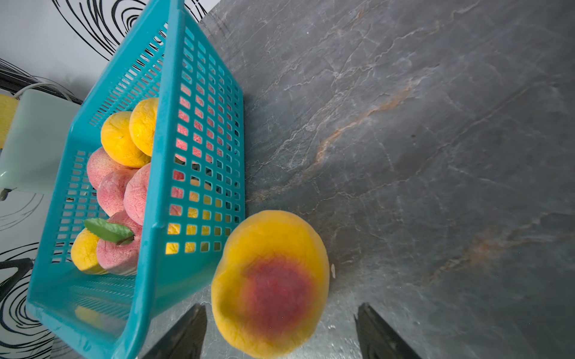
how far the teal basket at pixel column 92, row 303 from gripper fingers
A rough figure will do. Around 0.22 m, I'd say.
